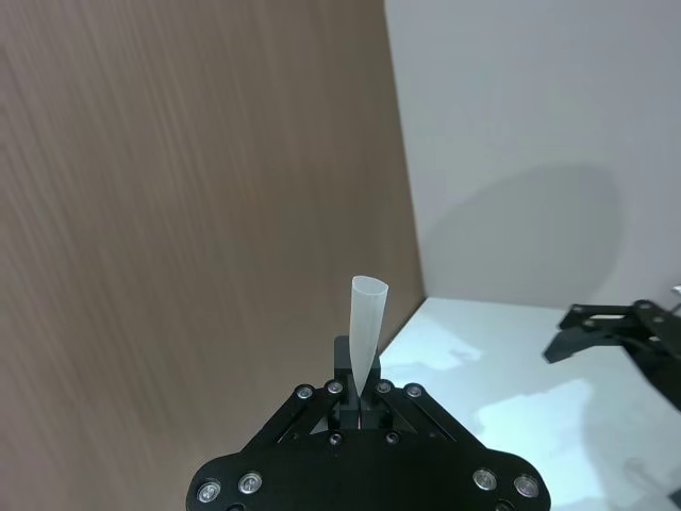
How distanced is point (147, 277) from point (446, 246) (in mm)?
569

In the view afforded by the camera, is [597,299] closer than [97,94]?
No

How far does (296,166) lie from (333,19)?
0.702 ft

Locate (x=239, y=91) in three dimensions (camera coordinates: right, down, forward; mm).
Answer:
(-102, -170, 426)

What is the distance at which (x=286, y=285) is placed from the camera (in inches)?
19.78

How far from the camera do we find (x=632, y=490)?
405 millimetres

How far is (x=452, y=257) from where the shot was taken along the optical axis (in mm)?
792

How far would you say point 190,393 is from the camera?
395 mm

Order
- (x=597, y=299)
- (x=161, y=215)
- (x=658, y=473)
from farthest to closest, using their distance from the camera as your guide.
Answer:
(x=597, y=299) → (x=658, y=473) → (x=161, y=215)

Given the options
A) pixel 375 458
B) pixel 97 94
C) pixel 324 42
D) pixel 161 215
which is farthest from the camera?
pixel 324 42

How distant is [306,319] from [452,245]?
36.6cm

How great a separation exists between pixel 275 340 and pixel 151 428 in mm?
163

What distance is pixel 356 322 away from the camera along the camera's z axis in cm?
16.3

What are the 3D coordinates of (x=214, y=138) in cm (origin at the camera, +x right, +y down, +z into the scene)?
(-12.1, -11.5, 40.4)

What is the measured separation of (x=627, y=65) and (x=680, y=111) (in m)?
0.09

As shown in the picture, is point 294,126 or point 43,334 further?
point 294,126

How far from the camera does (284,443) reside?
5.31 inches

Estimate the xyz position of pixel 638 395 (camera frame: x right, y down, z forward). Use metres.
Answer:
(0.373, 0.171, 0.516)

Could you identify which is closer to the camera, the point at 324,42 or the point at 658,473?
the point at 658,473

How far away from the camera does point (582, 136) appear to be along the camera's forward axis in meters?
0.60

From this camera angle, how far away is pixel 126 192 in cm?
33.4

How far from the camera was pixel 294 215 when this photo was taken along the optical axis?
507mm

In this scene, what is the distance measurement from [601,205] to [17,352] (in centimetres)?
72.3
